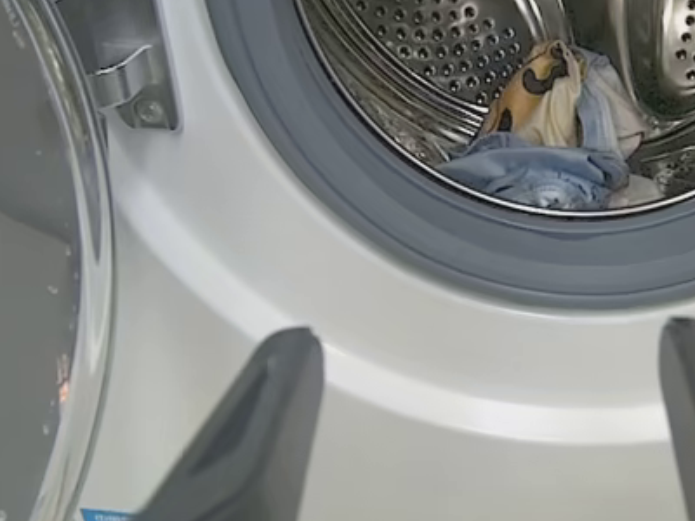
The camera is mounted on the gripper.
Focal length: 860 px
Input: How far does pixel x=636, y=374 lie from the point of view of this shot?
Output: About 0.420 metres
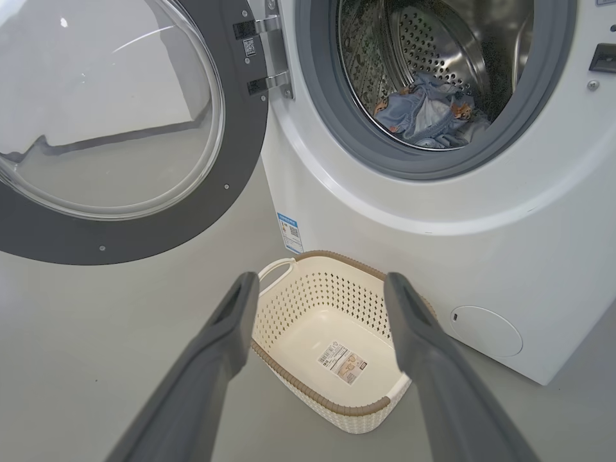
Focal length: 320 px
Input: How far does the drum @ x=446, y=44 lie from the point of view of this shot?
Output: About 0.573 metres
